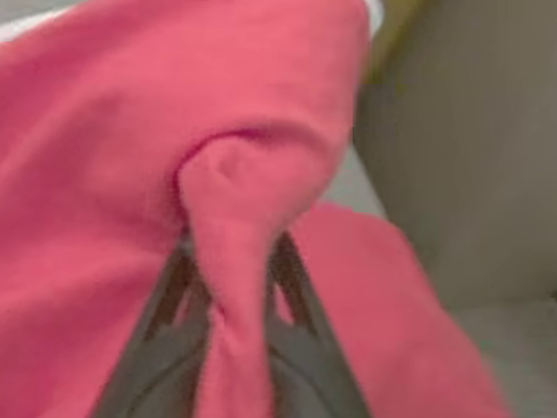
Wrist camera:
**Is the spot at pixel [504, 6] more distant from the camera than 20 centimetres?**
yes

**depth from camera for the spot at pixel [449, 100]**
The estimated depth of the spot at pixel [449, 100] from the camera is 60.4 centimetres.

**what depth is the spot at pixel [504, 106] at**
From the lens, the spot at pixel [504, 106] is about 55.1 centimetres away.

